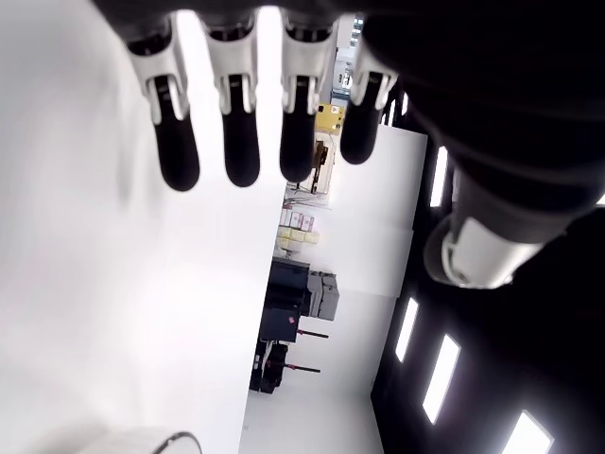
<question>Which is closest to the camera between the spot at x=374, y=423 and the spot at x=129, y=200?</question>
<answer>spot at x=129, y=200</answer>
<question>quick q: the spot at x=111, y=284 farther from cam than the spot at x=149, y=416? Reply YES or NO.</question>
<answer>NO.</answer>
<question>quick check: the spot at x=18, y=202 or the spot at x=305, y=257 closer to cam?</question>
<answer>spot at x=18, y=202</answer>
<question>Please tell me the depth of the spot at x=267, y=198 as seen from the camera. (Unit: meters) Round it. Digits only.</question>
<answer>0.48</answer>
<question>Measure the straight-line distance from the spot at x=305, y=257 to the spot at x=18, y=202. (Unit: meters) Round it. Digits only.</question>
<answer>4.49</answer>
